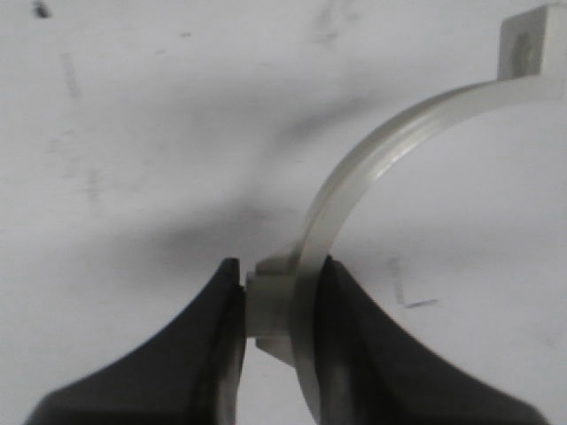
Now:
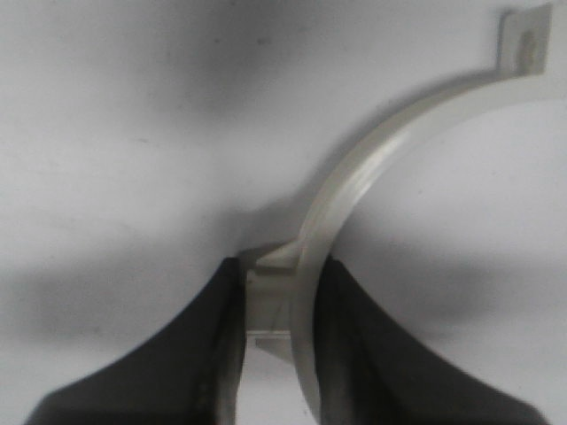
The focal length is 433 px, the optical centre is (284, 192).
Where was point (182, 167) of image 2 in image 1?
[294, 171]
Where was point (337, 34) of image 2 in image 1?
[361, 87]
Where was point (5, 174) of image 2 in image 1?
[207, 191]
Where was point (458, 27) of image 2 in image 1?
[423, 70]
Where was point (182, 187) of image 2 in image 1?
[295, 182]
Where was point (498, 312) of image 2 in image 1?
[493, 228]
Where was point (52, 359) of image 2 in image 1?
hidden
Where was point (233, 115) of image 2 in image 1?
[315, 139]
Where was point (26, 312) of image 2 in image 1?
hidden
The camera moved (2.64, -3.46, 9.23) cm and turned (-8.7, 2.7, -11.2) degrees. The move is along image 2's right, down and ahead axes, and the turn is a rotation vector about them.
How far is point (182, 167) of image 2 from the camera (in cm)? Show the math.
In image 1: (294, 171)
Lens distortion: small
With the camera's turn undone = (294, 171) rotated by (8.7, -2.7, 11.2) degrees = (284, 105)
Disparity in x = 284 - 182 = 102 px
Pixels from centre = 284 - 284 = 0 px
Depth = (focal length × move right - pixels from centre × move ahead) / disparity = (433 × 2.64 - 0 × 9.23) / 102 = (1143.12 - 0) / 102 = 1143.12 / 102 = 11.2 cm
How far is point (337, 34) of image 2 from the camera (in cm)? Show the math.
In image 1: (361, 87)
Lens distortion: small
With the camera's turn undone = (361, 87) rotated by (8.7, -2.7, 11.2) degrees = (369, 32)
Disparity in x = 369 - 337 = 32 px
Pixels from centre = 369 - 284 = 85 px
Depth = (focal length × move right - pixels from centre × move ahead) / disparity = (433 × 2.64 - 85 × 9.23) / 32 = (1143.12 - 784.55) / 32 = 358.57 / 32 = 11.2 cm
